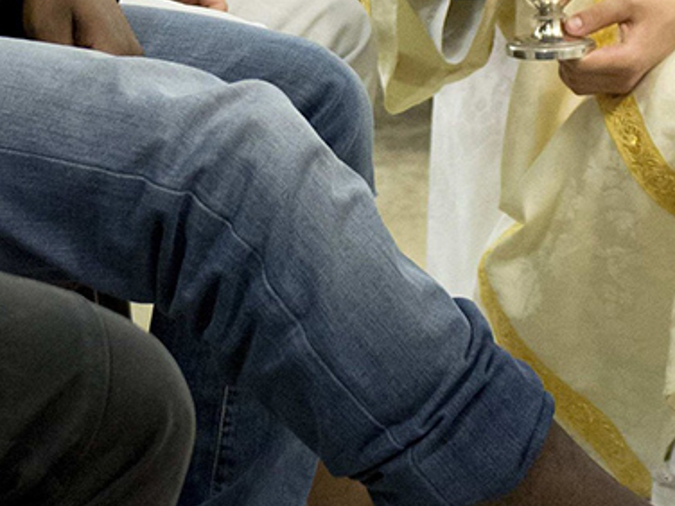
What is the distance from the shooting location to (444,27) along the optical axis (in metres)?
2.34

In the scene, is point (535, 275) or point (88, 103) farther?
point (535, 275)

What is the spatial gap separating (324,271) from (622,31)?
3.30ft

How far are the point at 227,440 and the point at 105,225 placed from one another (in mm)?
322

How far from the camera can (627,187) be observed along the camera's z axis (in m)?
2.22

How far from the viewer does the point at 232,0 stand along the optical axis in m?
2.53

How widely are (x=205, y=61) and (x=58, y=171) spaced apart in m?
0.37

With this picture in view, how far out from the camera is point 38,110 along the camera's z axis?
1.47 m

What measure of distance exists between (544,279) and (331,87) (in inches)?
25.3

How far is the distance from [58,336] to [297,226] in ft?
0.91

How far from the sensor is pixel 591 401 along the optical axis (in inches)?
91.3

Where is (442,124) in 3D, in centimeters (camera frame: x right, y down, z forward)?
(16, -19, 264)

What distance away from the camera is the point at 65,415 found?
111 cm

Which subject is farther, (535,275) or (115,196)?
(535,275)

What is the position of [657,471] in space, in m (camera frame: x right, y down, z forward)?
(0.40, 0.27, 2.23)

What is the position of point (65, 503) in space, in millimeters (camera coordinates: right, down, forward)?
(-175, 161, 1133)

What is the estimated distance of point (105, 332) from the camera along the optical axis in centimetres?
115

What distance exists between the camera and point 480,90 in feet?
8.34

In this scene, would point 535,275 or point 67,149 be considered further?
point 535,275

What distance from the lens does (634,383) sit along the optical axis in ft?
7.46

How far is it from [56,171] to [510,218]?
107cm
